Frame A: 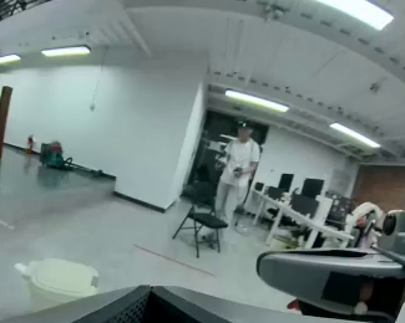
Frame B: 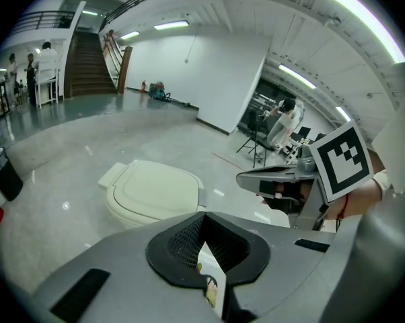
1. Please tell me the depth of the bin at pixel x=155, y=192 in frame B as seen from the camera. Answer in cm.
I'd estimate 25 cm.
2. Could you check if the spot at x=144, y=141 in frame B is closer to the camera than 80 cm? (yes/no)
No.
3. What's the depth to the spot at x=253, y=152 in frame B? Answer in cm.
About 216 cm from the camera.
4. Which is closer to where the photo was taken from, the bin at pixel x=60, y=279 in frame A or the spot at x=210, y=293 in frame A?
The bin at pixel x=60, y=279 in frame A sits closer.
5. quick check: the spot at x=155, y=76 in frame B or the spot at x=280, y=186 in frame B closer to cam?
The spot at x=280, y=186 in frame B is nearer the lens.
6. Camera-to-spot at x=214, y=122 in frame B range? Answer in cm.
That's 260 cm.
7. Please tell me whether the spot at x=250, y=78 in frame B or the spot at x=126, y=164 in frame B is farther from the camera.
The spot at x=250, y=78 in frame B is the more distant one.
